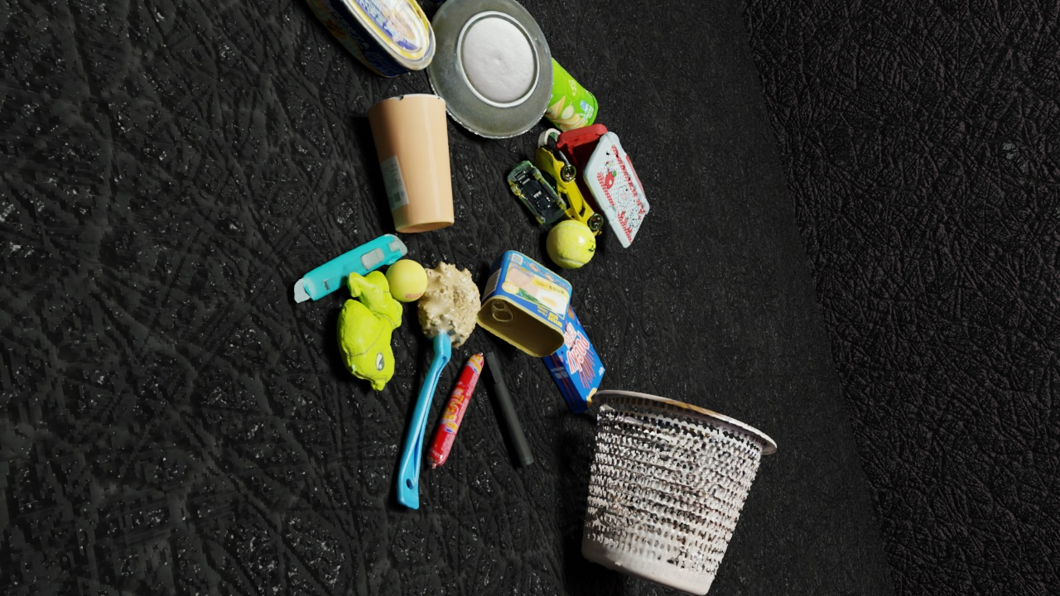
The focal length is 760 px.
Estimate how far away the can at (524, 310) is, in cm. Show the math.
Edges: (483, 293), (564, 339)
True size across the line of sight ≈ 10.6 cm
Apparent size = sqrt((564 - 483)^2 + (339 - 293)^2) = 93 px
Distance = focal length * true size / apparent size = 760 * 10.6 / 93 = 86.6 cm
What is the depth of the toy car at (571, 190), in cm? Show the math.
Edges: (545, 145), (598, 235)
True size across the line of sight ≈ 14.2 cm
Apparent size = sqrt((598 - 545)^2 + (235 - 145)^2) = 104 px
Distance = focal length * true size / apparent size = 760 * 14.2 / 104 = 103.8 cm
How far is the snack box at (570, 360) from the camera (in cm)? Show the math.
Edges: (569, 307), (578, 413)
True size across the line of sight ≈ 13.5 cm
Apparent size = sqrt((578 - 569)^2 + (413 - 307)^2) = 106 px
Distance = focal length * true size / apparent size = 760 * 13.5 / 106 = 96.8 cm
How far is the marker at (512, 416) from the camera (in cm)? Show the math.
Edges: (487, 353), (528, 465)
True size across the line of sight ≈ 13.0 cm
Apparent size = sqrt((528 - 487)^2 + (465 - 353)^2) = 119 px
Distance = focal length * true size / apparent size = 760 * 13.0 / 119 = 83.0 cm
